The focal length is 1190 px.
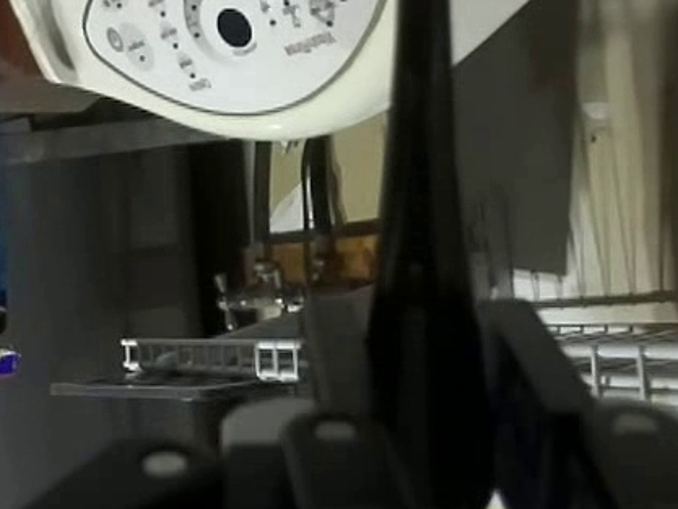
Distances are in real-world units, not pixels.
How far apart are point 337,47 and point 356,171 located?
49.9cm

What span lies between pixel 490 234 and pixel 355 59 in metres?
0.397

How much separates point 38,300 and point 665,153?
640mm

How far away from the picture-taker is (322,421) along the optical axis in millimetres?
129

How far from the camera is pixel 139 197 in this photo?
4.285ft

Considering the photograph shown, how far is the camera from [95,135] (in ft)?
3.781

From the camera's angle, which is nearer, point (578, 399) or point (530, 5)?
point (578, 399)

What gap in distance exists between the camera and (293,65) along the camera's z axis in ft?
2.221

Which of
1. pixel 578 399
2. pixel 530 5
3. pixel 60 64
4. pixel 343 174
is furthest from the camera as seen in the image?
pixel 343 174

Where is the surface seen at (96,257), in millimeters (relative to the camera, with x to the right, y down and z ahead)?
(-263, 4, 1269)

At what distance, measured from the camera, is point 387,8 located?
1.953 ft

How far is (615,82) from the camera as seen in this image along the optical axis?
0.892 m

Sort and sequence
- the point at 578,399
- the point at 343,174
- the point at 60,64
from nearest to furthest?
1. the point at 578,399
2. the point at 60,64
3. the point at 343,174

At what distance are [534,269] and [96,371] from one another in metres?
0.503

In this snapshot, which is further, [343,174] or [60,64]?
[343,174]

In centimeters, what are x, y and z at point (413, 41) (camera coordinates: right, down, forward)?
(1.0, -2.8, 15.9)

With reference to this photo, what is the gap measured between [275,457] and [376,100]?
1.736 feet

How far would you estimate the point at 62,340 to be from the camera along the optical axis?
1211 millimetres

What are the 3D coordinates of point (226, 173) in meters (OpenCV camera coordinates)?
(-0.129, -0.093, 1.348)

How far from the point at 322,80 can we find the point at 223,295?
58.8 centimetres

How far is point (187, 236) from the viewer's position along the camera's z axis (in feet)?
4.422

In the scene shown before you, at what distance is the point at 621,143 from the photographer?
0.893m
